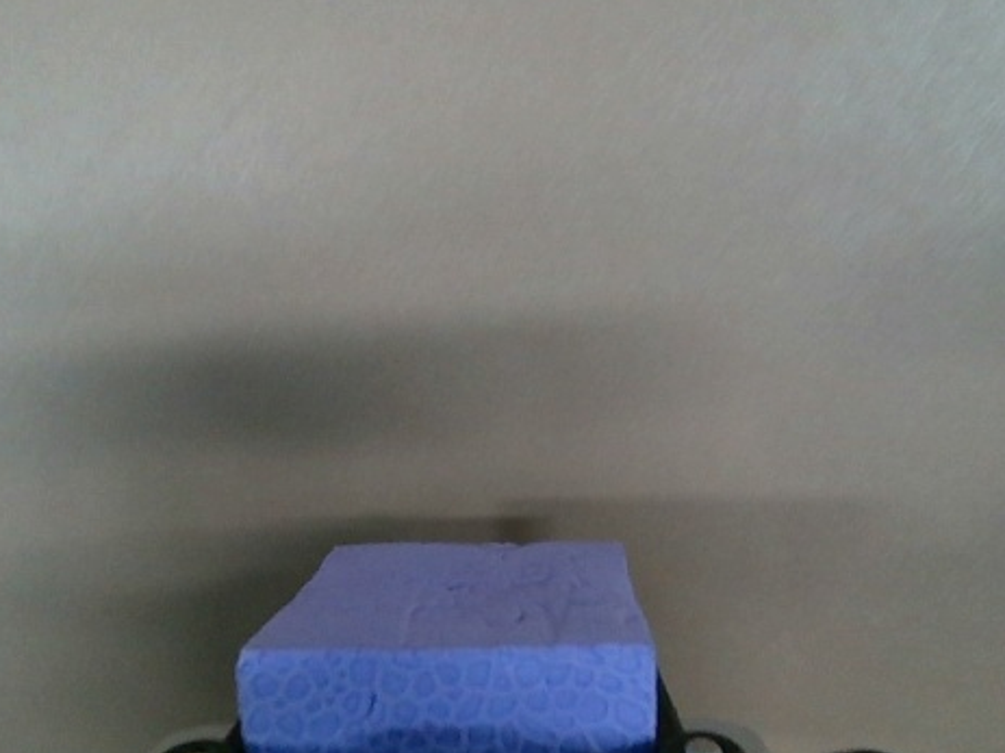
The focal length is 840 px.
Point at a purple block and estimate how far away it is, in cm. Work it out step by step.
Location: (446, 697)
Edge pixels: (242, 712), (654, 712)
Size in pixels = 654 - 242 = 412 px
Physical size ≈ 5.8 cm
Depth = focal length * physical size / size in pixels = 840 * 5.8 / 412 = 11.8 cm
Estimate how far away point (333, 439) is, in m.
0.218
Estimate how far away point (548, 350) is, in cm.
20.4
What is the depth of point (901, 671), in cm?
20.1
